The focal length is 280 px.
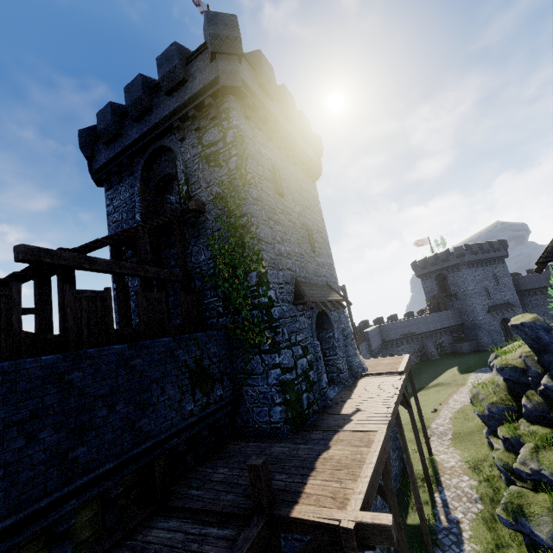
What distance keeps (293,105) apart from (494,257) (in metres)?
49.0

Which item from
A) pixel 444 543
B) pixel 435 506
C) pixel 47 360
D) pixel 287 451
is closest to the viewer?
pixel 47 360

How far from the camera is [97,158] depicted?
16.0 m

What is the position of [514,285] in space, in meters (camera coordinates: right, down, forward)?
(44.18, 1.68, 51.31)

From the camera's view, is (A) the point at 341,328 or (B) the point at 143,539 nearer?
(B) the point at 143,539

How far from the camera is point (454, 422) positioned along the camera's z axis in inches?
801

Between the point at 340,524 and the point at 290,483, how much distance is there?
74.2 inches

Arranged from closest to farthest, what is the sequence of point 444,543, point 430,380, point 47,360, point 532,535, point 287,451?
point 47,360
point 287,451
point 532,535
point 444,543
point 430,380

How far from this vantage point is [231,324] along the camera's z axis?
36.3ft

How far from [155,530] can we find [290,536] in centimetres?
418

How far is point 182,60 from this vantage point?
1255 centimetres

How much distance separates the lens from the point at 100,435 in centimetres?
600

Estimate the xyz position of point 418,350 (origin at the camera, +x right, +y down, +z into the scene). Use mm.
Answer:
(22908, 11907, 44562)

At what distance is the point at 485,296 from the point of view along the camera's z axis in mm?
45938

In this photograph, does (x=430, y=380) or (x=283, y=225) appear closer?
(x=283, y=225)

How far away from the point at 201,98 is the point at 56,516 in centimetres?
1412

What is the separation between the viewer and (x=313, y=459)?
753 centimetres

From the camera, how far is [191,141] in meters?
12.9

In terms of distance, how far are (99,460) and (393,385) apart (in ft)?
39.6

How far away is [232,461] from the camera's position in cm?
829

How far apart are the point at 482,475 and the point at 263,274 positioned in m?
15.1

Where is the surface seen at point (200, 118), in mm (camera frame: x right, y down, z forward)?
(-3515, -7249, 12711)

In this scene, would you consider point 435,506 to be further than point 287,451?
Yes
